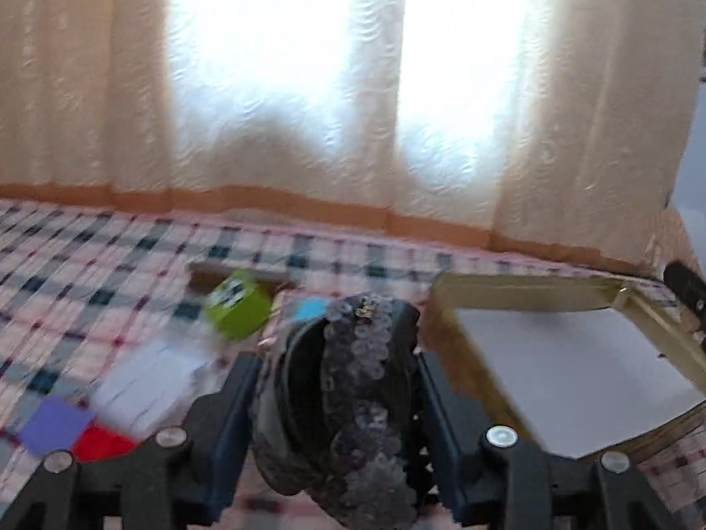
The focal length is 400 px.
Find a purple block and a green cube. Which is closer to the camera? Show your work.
Purple block: pixel (57, 422), depth ≈ 17.2 cm
Green cube: pixel (238, 305), depth ≈ 27.6 cm
Comparison: 17.2 < 27.6
Closer to the camera: purple block
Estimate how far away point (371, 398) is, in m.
0.091
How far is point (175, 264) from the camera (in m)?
0.374
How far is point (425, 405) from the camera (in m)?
0.092
